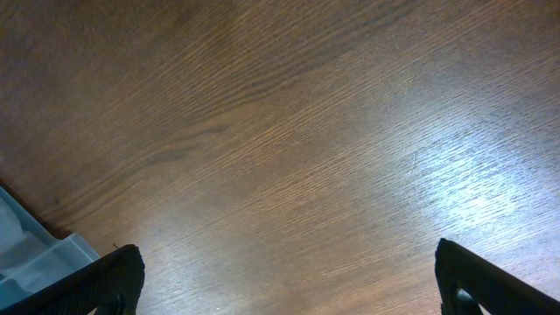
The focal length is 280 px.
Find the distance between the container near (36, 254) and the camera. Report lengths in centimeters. About 29.2 centimeters
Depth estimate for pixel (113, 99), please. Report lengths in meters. About 0.252 meters
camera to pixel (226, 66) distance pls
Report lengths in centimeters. About 23.0 centimeters
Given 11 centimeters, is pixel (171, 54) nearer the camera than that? No
